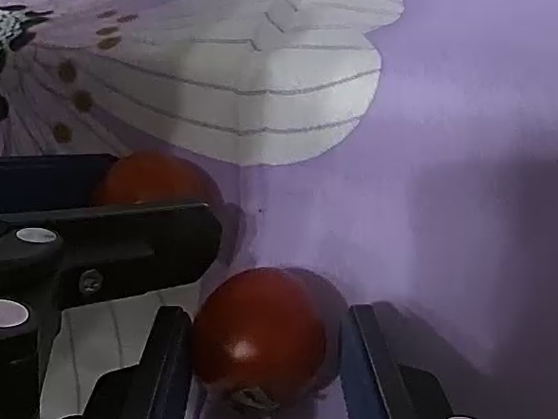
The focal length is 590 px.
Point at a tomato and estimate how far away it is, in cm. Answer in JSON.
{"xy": [258, 333], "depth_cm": 10.6}
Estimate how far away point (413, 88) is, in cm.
12.5
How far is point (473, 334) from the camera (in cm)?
11.0
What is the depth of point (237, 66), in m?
0.14
